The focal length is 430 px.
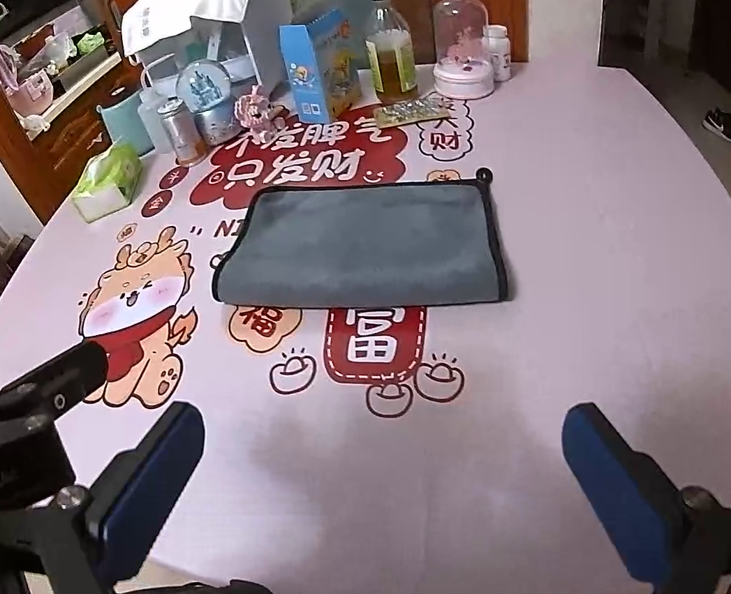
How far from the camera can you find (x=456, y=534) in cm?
27.6

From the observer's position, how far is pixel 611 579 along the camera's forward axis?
22.4cm

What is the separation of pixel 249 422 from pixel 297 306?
12.5cm

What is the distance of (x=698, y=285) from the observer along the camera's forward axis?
1.166 feet

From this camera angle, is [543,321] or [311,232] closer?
[543,321]

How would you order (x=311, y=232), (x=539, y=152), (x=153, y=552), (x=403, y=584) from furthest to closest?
(x=539, y=152), (x=311, y=232), (x=153, y=552), (x=403, y=584)

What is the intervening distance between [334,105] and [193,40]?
1.040 feet

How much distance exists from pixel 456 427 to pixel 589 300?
183mm

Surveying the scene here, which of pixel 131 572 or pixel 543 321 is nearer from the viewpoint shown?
pixel 131 572

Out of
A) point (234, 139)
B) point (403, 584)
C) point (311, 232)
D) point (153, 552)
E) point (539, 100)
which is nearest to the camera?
point (403, 584)

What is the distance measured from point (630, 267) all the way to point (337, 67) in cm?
53.3

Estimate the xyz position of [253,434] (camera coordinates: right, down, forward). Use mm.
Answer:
(-99, 122, 355)

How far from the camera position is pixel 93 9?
67.88 inches

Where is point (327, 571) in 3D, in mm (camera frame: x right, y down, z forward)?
(-31, 207, 274)

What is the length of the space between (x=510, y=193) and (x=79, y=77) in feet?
6.357

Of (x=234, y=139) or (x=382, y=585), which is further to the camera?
(x=234, y=139)

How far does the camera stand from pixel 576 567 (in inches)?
9.38

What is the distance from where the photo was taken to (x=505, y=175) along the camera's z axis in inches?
20.04

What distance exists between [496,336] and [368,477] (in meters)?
0.167

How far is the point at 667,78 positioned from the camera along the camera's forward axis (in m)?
2.036

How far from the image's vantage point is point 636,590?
213mm

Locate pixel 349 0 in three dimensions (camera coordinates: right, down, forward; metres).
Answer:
(-0.040, -0.615, 0.734)

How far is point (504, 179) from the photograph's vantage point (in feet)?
1.658
